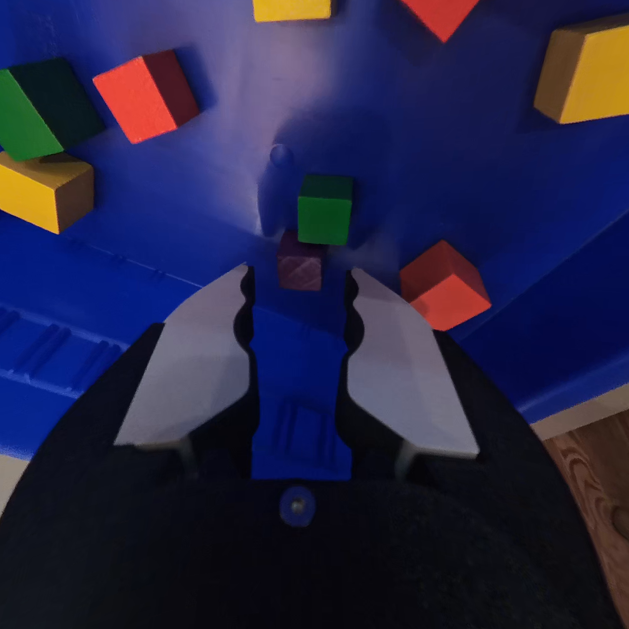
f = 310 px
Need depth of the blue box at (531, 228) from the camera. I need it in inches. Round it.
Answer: Roughly 5 in from the viewpoint.
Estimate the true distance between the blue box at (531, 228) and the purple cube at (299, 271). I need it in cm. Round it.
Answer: Roughly 10 cm in a straight line.
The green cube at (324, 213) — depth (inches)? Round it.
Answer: Around 4 in.
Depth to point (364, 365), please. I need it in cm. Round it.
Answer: It's 8 cm away.
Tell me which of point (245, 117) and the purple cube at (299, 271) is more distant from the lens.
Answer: My answer is the purple cube at (299, 271).
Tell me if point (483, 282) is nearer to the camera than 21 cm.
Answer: yes
